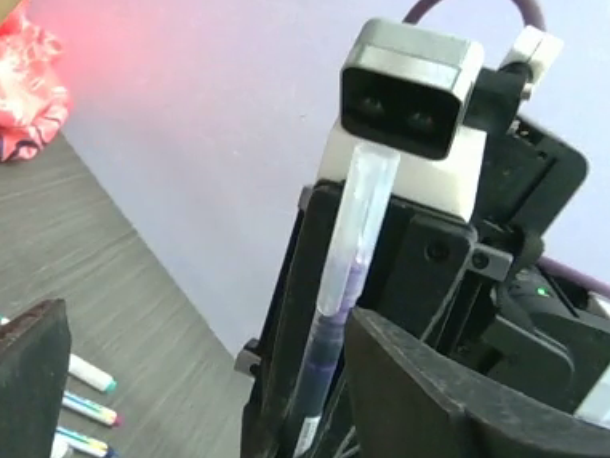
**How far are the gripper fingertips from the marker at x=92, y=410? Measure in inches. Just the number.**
13.3

